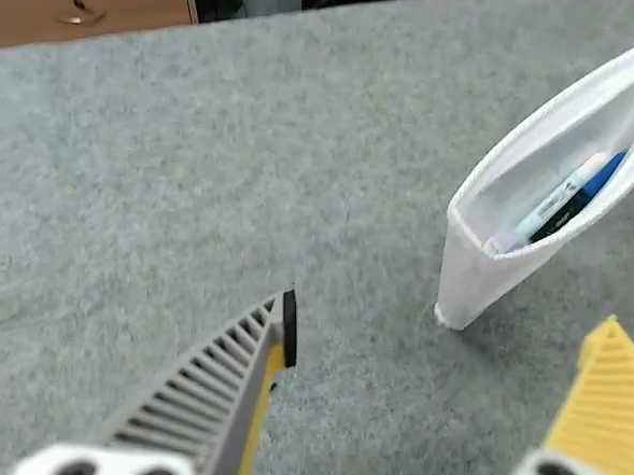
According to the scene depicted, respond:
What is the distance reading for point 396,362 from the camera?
351 mm

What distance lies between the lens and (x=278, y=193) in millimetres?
414

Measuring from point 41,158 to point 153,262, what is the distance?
0.14m

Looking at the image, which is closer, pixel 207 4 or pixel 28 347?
pixel 28 347

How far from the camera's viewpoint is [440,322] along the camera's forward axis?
36.7 cm

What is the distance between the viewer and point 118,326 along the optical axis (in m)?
0.35

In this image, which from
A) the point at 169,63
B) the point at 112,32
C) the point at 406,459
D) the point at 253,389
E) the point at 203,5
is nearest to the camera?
the point at 253,389

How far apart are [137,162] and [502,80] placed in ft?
1.20

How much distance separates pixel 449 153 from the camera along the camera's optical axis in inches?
17.64

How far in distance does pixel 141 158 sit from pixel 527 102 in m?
0.37

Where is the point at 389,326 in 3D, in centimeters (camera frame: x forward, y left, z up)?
(36.3, -5.3, -6.6)

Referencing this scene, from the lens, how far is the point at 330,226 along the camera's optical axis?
401 mm

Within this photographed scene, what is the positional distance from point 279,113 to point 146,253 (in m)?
0.18

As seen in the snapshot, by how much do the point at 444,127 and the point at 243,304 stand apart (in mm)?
253

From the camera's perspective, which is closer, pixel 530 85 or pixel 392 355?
pixel 392 355

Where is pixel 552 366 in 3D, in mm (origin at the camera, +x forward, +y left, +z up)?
(358, -170, -93)

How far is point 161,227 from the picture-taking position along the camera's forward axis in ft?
1.28

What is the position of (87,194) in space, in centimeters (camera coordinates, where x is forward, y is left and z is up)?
(40.0, 18.8, 3.5)

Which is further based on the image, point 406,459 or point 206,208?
point 206,208

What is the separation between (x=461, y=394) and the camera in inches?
13.51

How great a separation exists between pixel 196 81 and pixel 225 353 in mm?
418

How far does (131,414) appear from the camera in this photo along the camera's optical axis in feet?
0.29

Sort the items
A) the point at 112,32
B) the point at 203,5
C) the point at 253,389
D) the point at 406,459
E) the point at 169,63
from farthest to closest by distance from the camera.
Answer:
the point at 203,5
the point at 112,32
the point at 169,63
the point at 406,459
the point at 253,389
